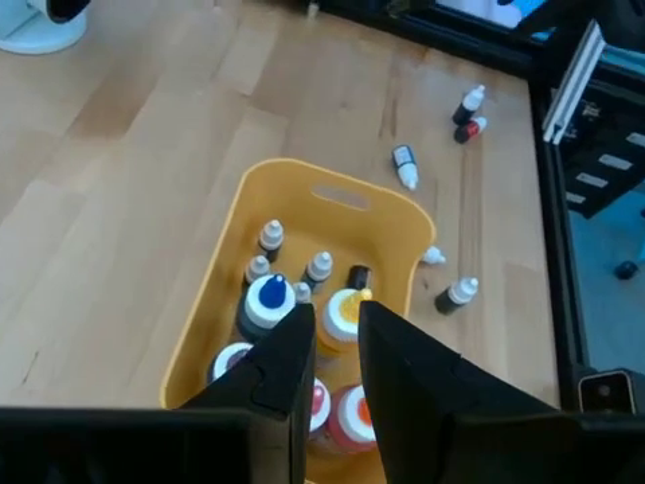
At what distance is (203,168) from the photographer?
0.39m

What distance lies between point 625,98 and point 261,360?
697mm

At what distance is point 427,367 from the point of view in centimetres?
7.1

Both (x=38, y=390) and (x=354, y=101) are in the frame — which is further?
(x=354, y=101)

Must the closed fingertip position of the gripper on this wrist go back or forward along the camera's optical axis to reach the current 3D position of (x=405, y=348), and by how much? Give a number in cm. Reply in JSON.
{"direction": "back", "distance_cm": 3.1}

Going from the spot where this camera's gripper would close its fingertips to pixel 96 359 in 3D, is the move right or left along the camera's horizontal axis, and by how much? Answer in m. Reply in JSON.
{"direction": "left", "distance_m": 0.159}

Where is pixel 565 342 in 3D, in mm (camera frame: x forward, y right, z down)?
(400, 214, 89)

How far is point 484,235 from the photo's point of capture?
442 mm

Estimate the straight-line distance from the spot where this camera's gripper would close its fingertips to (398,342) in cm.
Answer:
3.1

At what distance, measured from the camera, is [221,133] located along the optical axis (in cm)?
41.9

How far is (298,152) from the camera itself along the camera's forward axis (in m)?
0.43

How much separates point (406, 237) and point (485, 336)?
0.398ft

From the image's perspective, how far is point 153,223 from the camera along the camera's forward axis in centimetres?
35.3

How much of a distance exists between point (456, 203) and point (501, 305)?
0.365 ft

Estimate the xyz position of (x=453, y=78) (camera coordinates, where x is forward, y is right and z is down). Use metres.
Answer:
(0.563, 0.164, -0.206)

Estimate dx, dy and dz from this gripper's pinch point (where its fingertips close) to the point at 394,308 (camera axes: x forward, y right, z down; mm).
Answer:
(222, 52, 30)

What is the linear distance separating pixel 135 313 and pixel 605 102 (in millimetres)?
638

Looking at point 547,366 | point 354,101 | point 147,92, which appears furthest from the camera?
point 354,101

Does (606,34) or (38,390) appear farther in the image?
(606,34)

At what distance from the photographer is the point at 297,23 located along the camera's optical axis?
0.54 metres

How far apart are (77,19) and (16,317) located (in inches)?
12.61

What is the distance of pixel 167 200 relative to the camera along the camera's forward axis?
0.37 metres

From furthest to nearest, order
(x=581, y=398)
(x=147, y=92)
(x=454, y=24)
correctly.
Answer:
(x=454, y=24)
(x=147, y=92)
(x=581, y=398)

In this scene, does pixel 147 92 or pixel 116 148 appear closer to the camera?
pixel 116 148

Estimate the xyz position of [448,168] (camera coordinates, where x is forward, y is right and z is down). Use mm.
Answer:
(476, 133, -78)

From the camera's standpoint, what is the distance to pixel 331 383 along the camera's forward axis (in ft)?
1.05

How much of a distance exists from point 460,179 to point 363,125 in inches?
4.63
